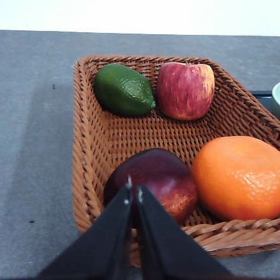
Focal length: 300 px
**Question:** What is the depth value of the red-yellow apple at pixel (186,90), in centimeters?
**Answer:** 33.8

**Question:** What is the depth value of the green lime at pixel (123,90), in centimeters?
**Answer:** 34.9

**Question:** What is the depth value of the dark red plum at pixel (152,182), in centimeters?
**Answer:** 20.3

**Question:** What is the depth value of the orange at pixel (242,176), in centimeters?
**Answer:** 21.7

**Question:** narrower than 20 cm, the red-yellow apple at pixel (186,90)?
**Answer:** Yes.

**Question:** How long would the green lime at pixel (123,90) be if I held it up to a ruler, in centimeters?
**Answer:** 8.2

